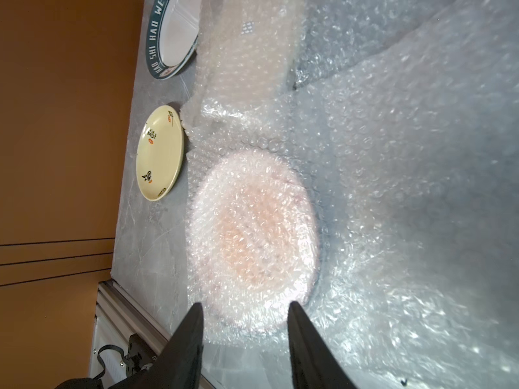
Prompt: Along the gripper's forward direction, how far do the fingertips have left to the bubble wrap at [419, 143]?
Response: about 3.5 in

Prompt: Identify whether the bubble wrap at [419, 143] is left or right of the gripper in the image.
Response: right

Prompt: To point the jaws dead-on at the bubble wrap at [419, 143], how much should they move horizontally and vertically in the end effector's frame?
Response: right 4.8 in, up 1.9 in

